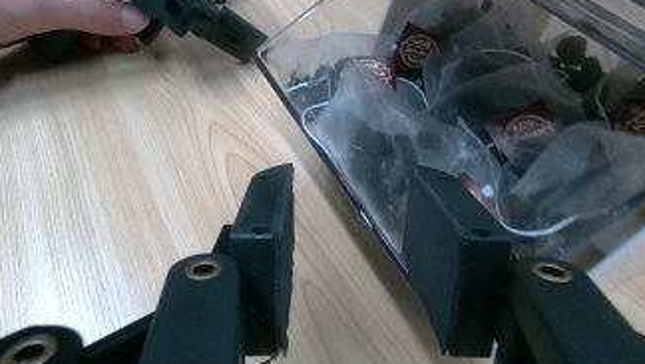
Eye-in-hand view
i need the depth for the teabag box located at (524, 94) Roughly 14.9 cm from the viewpoint.
Could you tell me how far apart the teabag box located at (524, 94) and the surface at (335, 305) really are? My estimate is 11.3 cm.
closer to camera: the surface at (245, 116) or the surface at (558, 215)? The surface at (558, 215) is nearer.
